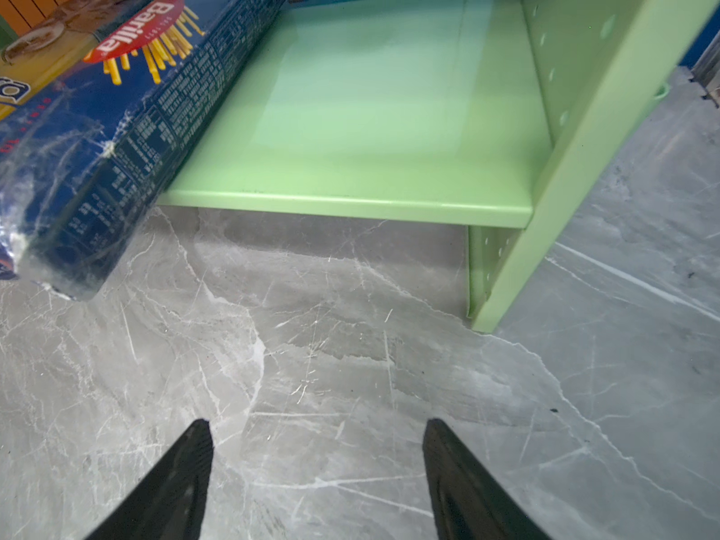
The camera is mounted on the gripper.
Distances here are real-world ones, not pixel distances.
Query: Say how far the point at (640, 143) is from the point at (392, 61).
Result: Approx. 26.3 cm
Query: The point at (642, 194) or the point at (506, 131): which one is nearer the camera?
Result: The point at (506, 131)
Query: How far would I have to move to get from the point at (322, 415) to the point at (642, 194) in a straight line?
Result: Approx. 30.5 cm
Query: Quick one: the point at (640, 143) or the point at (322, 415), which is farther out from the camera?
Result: The point at (640, 143)
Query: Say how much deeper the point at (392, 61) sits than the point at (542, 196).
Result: Approx. 6.9 cm
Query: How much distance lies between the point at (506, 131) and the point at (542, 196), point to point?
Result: Approx. 4.6 cm
